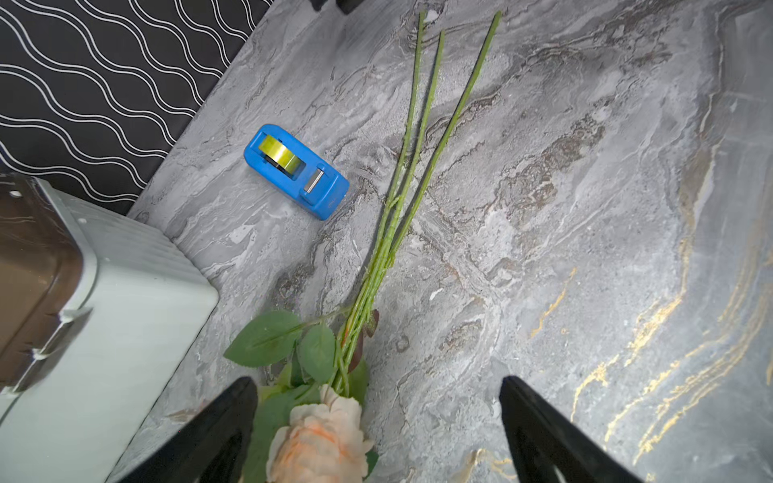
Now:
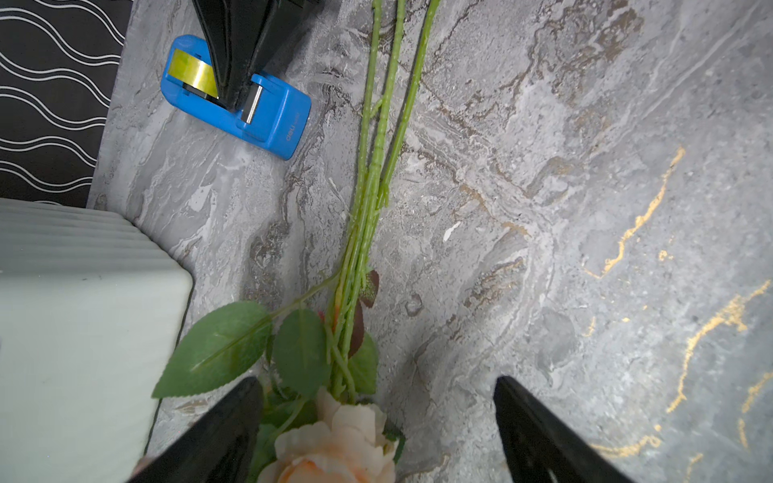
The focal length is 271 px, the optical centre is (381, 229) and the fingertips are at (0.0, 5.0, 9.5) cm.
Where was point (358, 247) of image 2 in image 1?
[368, 291]
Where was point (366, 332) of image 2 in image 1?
[363, 359]
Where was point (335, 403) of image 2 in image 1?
[335, 394]
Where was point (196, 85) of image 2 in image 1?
[274, 159]
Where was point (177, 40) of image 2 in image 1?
[266, 126]
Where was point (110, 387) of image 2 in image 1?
[130, 377]
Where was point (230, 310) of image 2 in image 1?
[275, 315]
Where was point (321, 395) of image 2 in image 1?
[325, 388]
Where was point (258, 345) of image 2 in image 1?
[288, 345]
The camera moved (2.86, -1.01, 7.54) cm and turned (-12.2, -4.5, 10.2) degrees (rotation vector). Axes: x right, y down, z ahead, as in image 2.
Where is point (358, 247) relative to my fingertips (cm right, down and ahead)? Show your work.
Same point in image 1: (368, 291)
Lens distortion: small
Without the rotation = (368, 291) rotated by (12.2, 4.5, -10.2) degrees = (395, 232)
Disparity in x = 395 − 358 = 37 px
Pixels from centre = 395 − 381 = 14 px
Depth = (focal length × move right − pixels from centre × move ahead) ÷ disparity = (271 × 2.86 − 14 × 7.54) ÷ 37 = (775.06 − 105.56) ÷ 37 = 669.5 ÷ 37 = 18.1 cm
Right of the camera = (x − centre x) × depth ÷ focal length = (358 − 381) × 18.1 ÷ 271 = -1.5 cm
Down from the camera = (y − centre y) × depth ÷ focal length = (247 − 229) × 18.1 ÷ 271 = 1.2 cm
From the fingertips = (right, down, depth) − fingertips = (-1.5, 1.2, 18.1) − (0.0, 5.0, 9.5) = (-1.5, -3.8, 8.6) cm
Between the fingers? no
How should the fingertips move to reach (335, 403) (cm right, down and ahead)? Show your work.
Same point in image 1: (335, 394)
Lens distortion: small
Without the rotation = (335, 394) rotated by (12.2, 4.5, -10.2) degrees = (382, 326)
Disparity in y = 326 − 403 = -77 px
Pixels from centre = 326 − 229 = 97 px
Depth = (focal length × move down − pixels from centre × move ahead) ÷ disparity = (271 × (-1.01) − 97 × 7.54) ÷ (-77) = (-273.71 − 731.38) ÷ (-77) = -1005.09 ÷ (-77) = 13.1 cm
Right of the camera ≈ -2.2 cm
Down from the camera ≈ 8.0 cm
From the fingertips = (right, down, depth) − fingertips = (-2.2, 8.0, 13.1) − (0.0, 5.0, 9.5) = (-2.2, 3.0, 3.6) cm
Between the fingers? no
